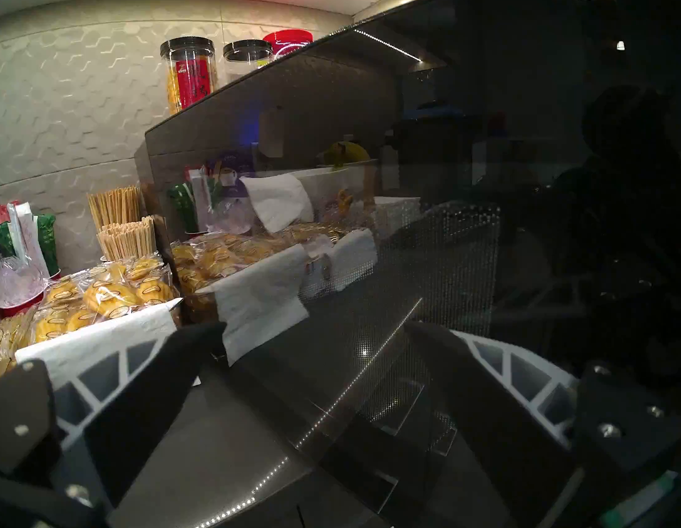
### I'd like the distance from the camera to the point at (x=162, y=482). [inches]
I'd estimate 9.2 in.

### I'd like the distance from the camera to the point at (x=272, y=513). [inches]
I'd estimate 9.4 in.

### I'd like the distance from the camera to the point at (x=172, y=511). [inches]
I'd estimate 8.2 in.

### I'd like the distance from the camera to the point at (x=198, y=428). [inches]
I'd estimate 11.6 in.

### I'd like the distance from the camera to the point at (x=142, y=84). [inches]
I'd estimate 21.4 in.

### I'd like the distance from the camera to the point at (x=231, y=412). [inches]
I'd estimate 12.4 in.

